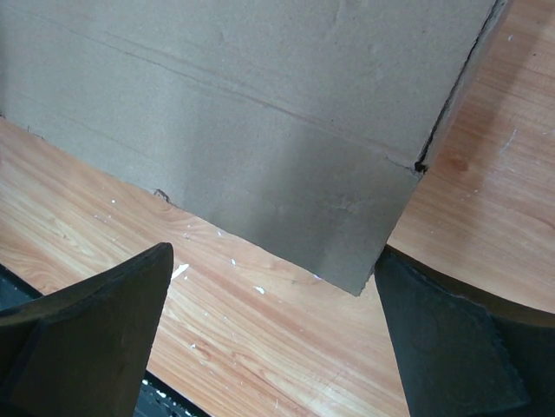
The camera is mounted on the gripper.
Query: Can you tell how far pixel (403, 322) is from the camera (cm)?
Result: 11.6 cm
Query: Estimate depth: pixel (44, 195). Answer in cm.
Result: 29.0 cm
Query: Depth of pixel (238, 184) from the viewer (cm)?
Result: 14.2 cm
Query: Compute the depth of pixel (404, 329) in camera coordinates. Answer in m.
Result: 0.116 m
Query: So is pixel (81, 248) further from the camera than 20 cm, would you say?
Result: Yes
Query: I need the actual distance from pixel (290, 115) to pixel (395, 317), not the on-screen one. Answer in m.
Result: 0.084 m
